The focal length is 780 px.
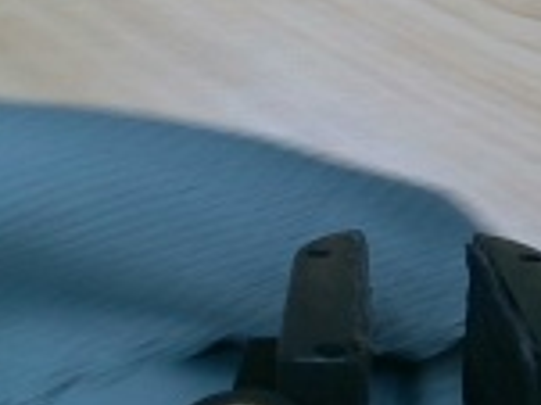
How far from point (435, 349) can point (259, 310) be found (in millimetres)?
32

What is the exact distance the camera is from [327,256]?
3.71 inches

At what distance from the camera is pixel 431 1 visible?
0.19 m

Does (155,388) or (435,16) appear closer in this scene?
(155,388)

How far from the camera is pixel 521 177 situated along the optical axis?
0.16 m

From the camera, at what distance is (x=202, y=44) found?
0.19 metres

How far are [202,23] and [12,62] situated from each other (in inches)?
1.76

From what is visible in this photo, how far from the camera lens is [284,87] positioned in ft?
0.59

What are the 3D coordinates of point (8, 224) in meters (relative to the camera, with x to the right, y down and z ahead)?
(-0.040, 0.004, 0.126)

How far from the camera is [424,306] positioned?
0.13m

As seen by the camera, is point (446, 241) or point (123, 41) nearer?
point (446, 241)

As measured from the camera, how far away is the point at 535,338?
73 mm

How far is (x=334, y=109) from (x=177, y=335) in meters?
0.07

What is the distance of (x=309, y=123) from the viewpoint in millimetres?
176

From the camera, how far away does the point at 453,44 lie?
0.18 meters

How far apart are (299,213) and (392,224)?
0.02 m

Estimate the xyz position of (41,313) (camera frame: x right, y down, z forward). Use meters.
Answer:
(-0.037, 0.018, 0.130)

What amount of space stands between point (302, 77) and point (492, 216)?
5.4 centimetres

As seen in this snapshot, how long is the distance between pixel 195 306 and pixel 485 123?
0.271 ft

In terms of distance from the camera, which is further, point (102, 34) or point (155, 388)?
point (102, 34)

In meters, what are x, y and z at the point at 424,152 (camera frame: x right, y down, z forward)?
(0.034, -0.011, 0.170)
